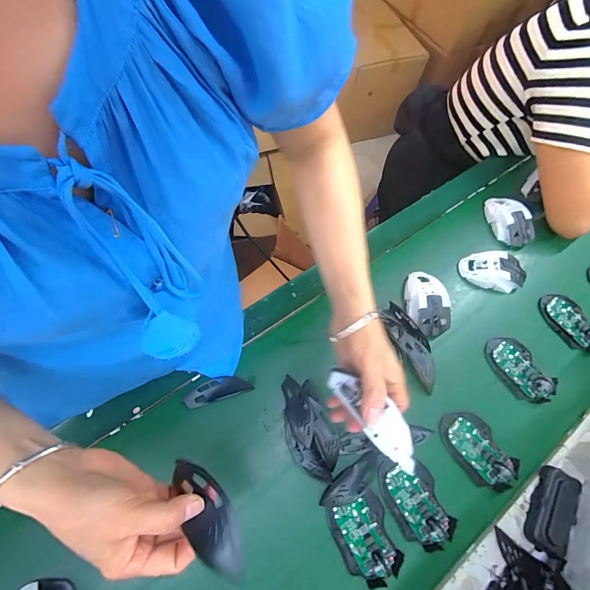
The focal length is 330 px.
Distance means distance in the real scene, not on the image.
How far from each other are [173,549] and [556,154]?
2.692 feet

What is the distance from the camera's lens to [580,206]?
1.954ft

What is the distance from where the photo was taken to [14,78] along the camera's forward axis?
0.466ft

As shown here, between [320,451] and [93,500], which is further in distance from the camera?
[320,451]

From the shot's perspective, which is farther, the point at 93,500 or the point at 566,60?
the point at 566,60

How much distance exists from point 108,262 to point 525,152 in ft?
2.762

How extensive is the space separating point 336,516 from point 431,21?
1.819 m

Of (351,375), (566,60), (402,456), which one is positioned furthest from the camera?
(566,60)

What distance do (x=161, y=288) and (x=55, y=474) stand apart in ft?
0.494

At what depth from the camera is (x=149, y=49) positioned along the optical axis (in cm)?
16.6

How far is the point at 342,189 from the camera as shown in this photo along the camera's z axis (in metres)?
0.362

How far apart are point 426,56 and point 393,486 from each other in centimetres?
175.0

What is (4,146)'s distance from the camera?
0.144 metres

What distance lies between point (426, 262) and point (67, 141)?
0.578 meters

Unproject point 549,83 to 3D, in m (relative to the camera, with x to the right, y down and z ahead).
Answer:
(0.448, -0.372, 0.575)

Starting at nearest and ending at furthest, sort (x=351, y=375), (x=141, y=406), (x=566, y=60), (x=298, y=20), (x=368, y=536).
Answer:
(x=298, y=20) < (x=351, y=375) < (x=368, y=536) < (x=141, y=406) < (x=566, y=60)

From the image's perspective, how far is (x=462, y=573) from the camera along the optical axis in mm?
431

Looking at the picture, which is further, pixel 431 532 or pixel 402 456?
pixel 431 532

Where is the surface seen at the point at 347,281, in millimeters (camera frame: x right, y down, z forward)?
(56, -15, 353)

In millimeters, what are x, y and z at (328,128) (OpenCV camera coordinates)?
(36, -176, 350)

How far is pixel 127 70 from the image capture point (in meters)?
0.166

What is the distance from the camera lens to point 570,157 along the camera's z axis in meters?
0.601

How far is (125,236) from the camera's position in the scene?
213 millimetres
